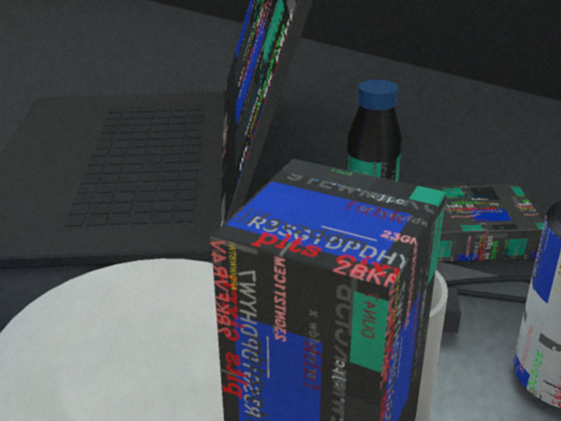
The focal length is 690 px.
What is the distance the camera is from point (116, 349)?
46.8cm

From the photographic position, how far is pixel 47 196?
632 millimetres

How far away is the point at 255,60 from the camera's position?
2.000 ft

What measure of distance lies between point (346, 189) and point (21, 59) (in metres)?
0.861

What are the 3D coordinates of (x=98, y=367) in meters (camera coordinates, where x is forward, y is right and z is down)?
(0.453, -0.121, 0.104)

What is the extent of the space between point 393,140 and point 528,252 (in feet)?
0.478

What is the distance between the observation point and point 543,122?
799 millimetres

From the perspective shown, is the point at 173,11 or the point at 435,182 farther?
the point at 173,11

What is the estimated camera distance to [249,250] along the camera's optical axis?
0.819 ft

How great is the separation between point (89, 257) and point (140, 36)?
63.6 centimetres

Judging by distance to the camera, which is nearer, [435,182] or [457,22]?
[435,182]

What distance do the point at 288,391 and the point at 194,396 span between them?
17.1 cm

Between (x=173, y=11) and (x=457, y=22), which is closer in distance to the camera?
(x=457, y=22)

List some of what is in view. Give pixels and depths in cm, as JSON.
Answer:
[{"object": "plate", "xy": [111, 349], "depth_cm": 46.8}, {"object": "box", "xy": [488, 224], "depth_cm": 55.4}]

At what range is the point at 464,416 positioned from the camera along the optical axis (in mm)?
422

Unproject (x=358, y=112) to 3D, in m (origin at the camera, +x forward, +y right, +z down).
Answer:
(0.534, 0.061, -0.076)

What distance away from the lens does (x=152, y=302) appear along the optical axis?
50.7 cm

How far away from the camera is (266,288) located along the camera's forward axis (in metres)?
0.255
